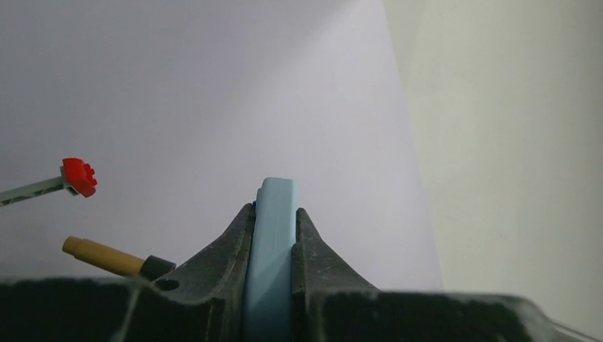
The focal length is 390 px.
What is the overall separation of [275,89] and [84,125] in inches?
13.74

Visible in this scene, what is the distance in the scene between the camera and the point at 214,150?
72.5 cm

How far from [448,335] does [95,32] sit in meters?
0.765

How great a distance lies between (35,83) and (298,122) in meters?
0.464

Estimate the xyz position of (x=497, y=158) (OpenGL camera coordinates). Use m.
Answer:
(0.559, 0.036, -1.118)

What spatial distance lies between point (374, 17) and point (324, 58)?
16.7 centimetres

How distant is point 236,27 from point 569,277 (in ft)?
4.257

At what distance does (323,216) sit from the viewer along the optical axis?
0.824 metres

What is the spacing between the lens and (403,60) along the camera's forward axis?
958mm

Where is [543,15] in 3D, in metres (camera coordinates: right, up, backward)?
(0.727, 0.467, -1.170)

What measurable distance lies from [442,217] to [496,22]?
572mm

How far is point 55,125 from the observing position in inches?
24.88

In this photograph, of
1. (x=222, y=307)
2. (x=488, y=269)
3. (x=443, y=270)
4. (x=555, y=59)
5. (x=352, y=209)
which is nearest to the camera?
(x=222, y=307)

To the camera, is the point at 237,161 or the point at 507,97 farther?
the point at 507,97

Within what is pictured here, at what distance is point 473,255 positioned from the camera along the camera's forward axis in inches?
43.02

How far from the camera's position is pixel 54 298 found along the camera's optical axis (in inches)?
1.30

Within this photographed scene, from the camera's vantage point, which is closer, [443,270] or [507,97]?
[443,270]

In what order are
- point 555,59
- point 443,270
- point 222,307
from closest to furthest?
1. point 222,307
2. point 443,270
3. point 555,59

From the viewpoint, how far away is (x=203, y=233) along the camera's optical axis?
0.716 meters

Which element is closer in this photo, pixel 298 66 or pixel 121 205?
pixel 121 205

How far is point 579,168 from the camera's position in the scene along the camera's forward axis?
1278 mm

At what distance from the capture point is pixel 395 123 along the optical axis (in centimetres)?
90.7

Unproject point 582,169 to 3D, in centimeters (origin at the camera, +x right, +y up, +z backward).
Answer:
(92.5, 0.6, -128.6)
